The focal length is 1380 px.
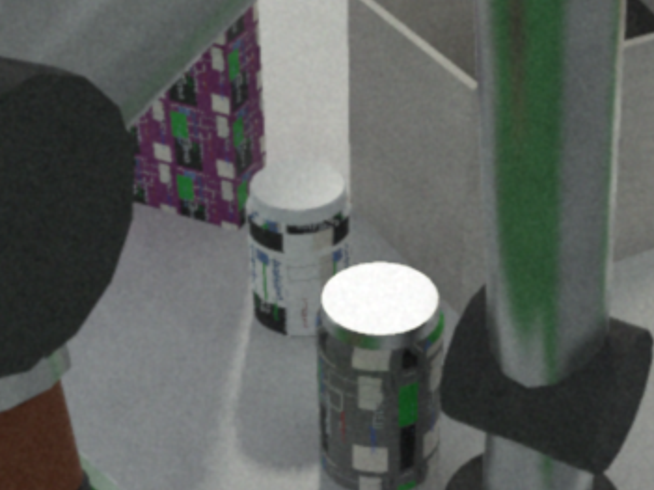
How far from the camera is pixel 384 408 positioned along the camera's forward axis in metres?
0.94

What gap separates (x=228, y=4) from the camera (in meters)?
0.46

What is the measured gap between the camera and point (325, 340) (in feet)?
3.08

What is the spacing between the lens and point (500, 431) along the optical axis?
859 mm

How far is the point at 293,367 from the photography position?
1.12 metres

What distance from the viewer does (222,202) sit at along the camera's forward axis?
4.166 ft

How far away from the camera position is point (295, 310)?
1.13 meters

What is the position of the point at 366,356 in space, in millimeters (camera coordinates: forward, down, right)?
(921, 75, 26)

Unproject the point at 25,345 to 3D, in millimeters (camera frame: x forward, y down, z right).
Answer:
(435, 32, -94)

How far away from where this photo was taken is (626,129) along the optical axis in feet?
3.77

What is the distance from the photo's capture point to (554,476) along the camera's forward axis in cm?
87.6

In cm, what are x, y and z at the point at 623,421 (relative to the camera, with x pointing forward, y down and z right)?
(86.6, 11.3, 18.9)
